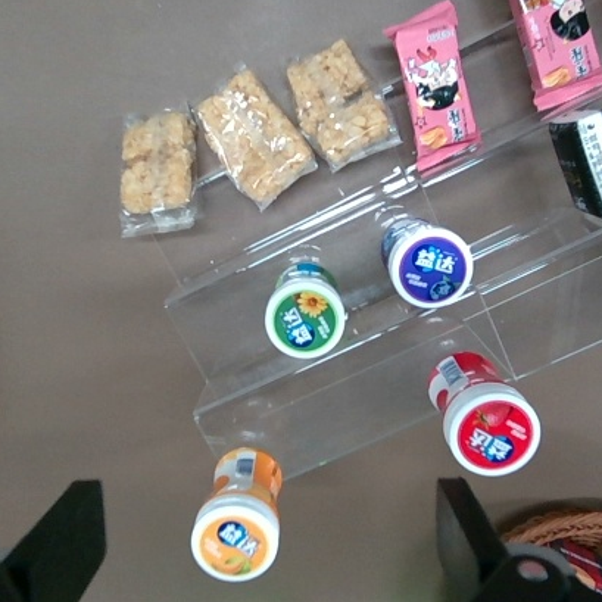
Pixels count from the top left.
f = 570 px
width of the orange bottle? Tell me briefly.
Probably around 2.0 inches.
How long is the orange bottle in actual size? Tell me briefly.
Estimated 3.6 inches.
